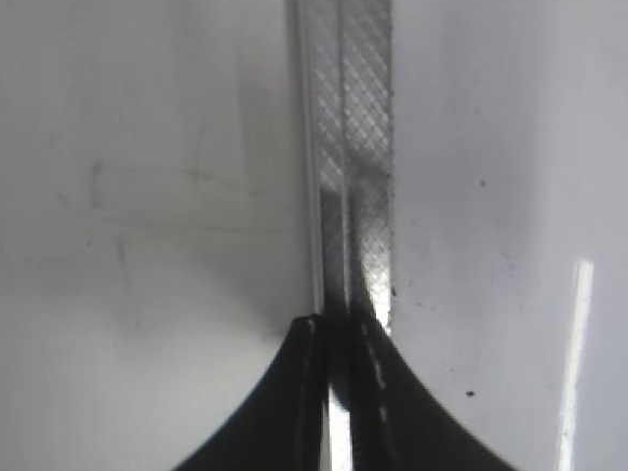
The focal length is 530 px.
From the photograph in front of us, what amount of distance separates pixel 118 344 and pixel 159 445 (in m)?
0.03

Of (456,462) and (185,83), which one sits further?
(185,83)

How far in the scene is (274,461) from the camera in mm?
69

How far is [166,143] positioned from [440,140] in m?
0.06

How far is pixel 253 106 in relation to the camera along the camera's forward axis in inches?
4.43

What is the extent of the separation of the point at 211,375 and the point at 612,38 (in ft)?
0.41

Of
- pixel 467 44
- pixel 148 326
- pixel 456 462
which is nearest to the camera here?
pixel 456 462

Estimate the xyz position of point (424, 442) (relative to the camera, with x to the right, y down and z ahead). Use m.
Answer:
(0.015, 0.028, 0.073)

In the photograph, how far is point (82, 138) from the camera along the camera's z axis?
0.12 metres

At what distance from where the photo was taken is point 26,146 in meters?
0.12

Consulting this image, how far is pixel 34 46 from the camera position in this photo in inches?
4.35

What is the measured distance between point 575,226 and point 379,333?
0.06 m

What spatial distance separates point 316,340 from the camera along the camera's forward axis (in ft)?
0.35

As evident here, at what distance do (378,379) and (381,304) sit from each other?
0.112 feet

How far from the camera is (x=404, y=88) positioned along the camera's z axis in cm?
10.9

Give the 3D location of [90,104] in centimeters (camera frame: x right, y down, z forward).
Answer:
(-4.9, -2.9, 11.6)

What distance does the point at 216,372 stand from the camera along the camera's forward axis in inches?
5.56

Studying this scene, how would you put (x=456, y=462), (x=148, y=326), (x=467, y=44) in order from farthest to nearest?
1. (x=148, y=326)
2. (x=467, y=44)
3. (x=456, y=462)

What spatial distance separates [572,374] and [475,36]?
0.292 feet

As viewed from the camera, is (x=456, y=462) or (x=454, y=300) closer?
(x=456, y=462)

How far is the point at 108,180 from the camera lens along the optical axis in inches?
4.79

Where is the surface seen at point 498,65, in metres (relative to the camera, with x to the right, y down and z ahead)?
(0.039, -0.036, 0.112)

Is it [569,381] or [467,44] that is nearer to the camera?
[467,44]
